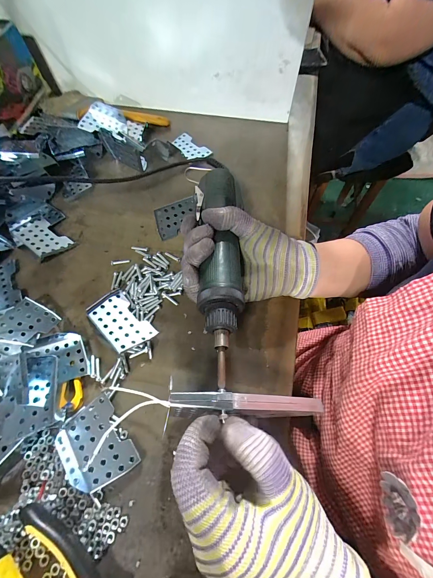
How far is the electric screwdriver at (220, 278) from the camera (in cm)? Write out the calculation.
Edge pixels: (219, 167), (221, 391)
Physical size across the view ≈ 22.5 cm
Size in pixels = √((221 - 219)² + (391 - 167)²) = 224 px
Focal length ≈ 260 px
Distance = focal length × physical size / size in pixels = 260 × 22.5 / 224 = 26.1 cm
